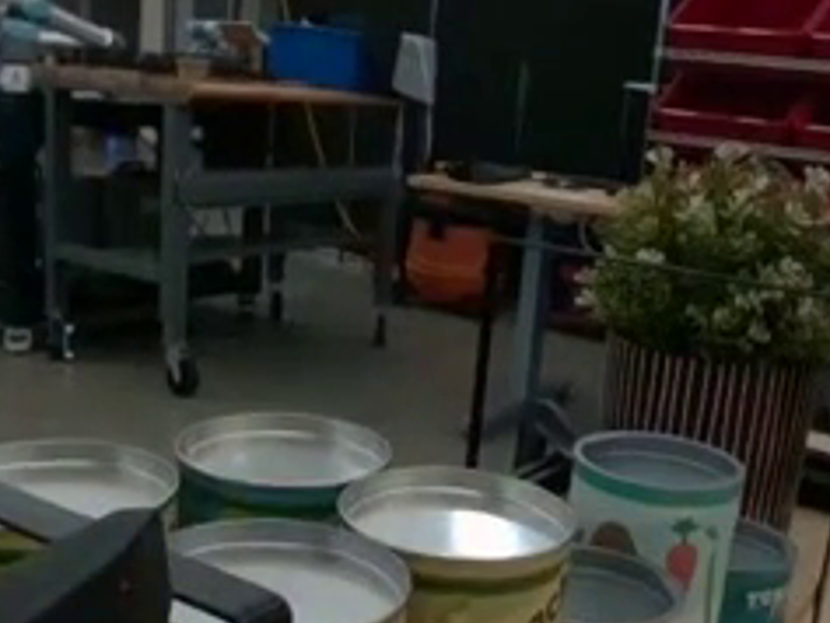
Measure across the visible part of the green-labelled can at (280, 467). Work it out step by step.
Actual size ≈ 6.3 cm
Edge pixels: (180, 470), (387, 464)
Apparent size = √((387 − 180)² + (470 − 464)²) = 207 px
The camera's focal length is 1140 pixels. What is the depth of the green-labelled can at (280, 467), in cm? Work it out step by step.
Distance from the camera = focal length × actual size / apparent size = 1140 × 6.3 / 207 = 34.7 cm
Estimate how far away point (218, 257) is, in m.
3.789
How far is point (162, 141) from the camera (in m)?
3.593
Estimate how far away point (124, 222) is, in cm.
374.8
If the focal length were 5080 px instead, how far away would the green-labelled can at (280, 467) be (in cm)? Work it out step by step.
Distance from the camera = focal length × actual size / apparent size = 5080 × 6.3 / 207 = 154.6 cm
